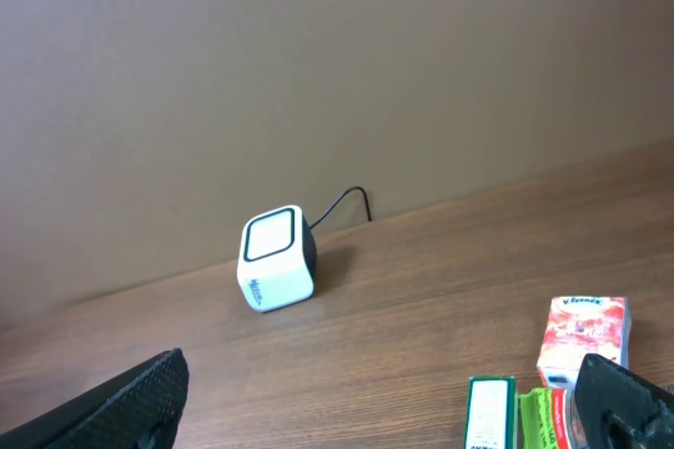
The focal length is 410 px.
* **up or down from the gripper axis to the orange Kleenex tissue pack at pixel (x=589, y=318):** Down
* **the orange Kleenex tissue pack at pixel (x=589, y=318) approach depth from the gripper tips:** 16 centimetres
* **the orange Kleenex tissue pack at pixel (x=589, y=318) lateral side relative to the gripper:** Right
